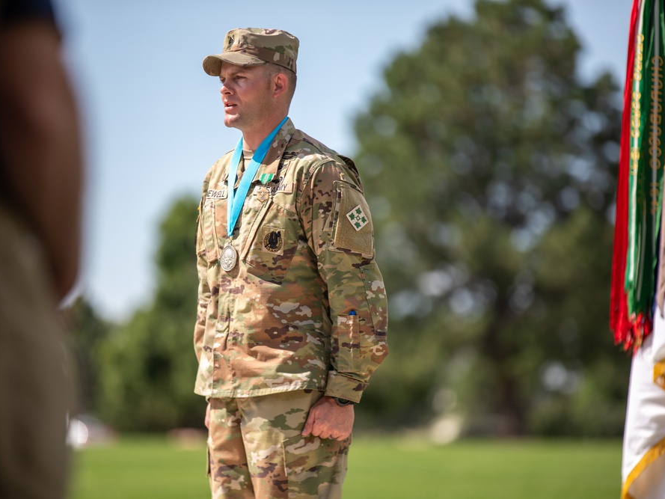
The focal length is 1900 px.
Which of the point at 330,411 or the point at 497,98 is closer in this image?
the point at 330,411

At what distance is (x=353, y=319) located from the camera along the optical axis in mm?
7586

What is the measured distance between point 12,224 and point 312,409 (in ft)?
13.4

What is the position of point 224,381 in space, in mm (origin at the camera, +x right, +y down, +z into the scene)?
(-437, 534, 7713)

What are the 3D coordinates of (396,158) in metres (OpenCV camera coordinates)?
(2.60, -3.71, 77.89)

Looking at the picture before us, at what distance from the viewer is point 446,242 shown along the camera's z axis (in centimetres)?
7640

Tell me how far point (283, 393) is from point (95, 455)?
3260 centimetres

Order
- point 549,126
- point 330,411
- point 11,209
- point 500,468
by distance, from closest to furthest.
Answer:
point 11,209, point 330,411, point 500,468, point 549,126

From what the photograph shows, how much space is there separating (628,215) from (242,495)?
2700mm

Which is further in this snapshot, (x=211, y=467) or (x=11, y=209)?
(x=211, y=467)

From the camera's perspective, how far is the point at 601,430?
6974 centimetres

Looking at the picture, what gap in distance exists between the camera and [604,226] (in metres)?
72.4

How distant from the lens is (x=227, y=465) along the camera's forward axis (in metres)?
7.74

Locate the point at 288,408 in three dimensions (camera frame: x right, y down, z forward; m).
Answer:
(-0.17, 0.63, 7.51)

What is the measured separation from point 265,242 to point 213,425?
806mm

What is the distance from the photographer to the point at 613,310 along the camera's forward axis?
31.1 ft

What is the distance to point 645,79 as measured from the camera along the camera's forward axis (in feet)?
30.2

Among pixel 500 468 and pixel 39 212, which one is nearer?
pixel 39 212

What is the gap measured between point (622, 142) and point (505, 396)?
65698 millimetres

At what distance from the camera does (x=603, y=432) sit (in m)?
69.7

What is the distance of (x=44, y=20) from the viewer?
3.69 metres

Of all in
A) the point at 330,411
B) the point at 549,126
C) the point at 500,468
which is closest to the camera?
the point at 330,411

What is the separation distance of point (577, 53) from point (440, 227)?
350 inches
